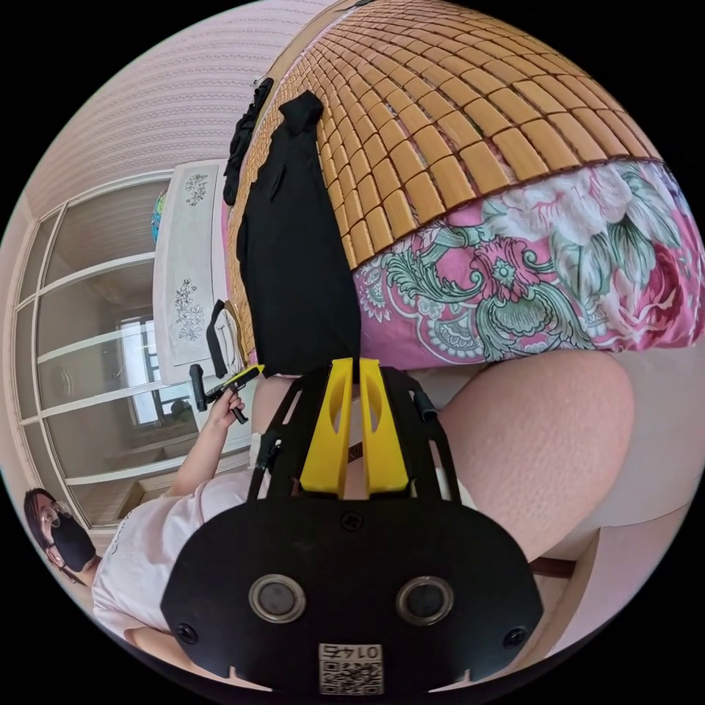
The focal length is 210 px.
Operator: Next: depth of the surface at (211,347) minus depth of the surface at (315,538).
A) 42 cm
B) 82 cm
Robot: B
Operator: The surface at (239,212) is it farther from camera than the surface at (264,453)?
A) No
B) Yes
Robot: B
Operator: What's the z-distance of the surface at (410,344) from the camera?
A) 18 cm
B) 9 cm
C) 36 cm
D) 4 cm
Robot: A
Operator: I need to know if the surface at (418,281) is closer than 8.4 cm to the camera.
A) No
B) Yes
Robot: A
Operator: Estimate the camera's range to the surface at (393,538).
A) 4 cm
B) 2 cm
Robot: A
